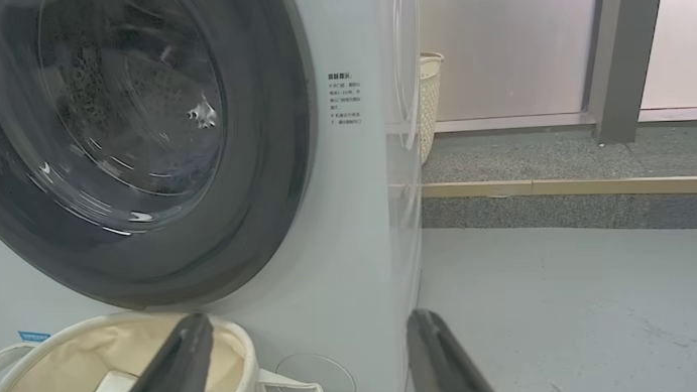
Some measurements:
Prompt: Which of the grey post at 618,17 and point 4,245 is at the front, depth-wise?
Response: Point 4,245

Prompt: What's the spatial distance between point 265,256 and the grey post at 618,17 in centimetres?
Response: Approx. 105.7cm

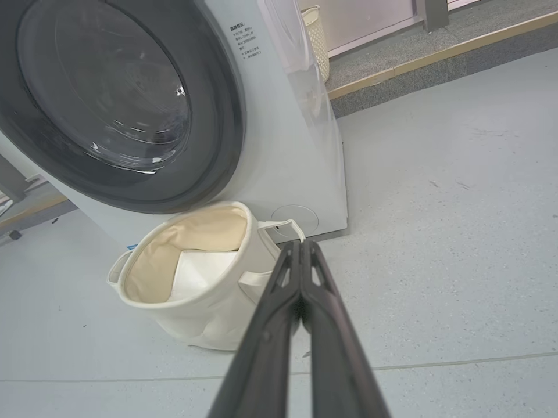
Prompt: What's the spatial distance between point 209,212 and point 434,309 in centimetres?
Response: Approx. 48.8cm

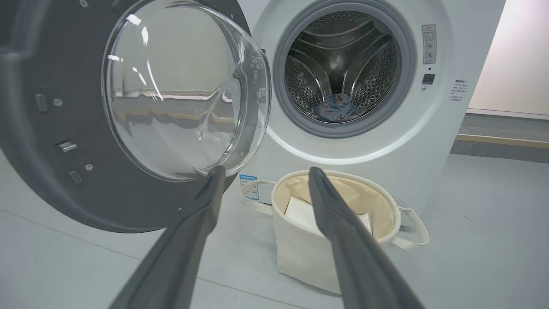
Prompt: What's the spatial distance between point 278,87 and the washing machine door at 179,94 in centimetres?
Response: Approx. 31.1cm

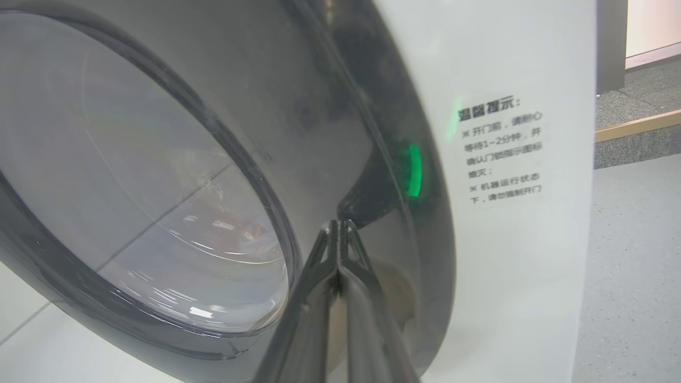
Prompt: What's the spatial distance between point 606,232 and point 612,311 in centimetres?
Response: Approx. 20.0cm

